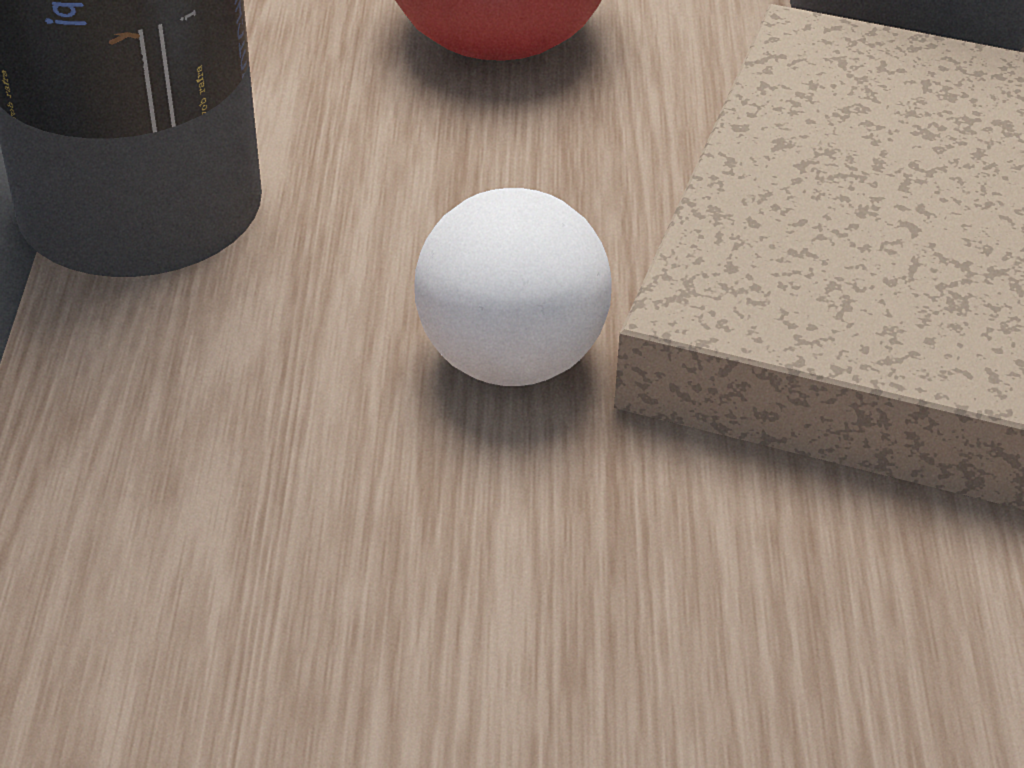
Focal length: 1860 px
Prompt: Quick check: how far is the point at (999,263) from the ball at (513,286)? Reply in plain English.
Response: Somewhere around 4.3 in.

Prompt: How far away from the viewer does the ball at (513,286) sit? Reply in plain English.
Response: I'd estimate 15.1 in.

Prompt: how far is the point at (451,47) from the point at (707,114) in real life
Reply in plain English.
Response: 2.7 in or so.

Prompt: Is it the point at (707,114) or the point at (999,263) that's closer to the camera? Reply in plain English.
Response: It's the point at (999,263).

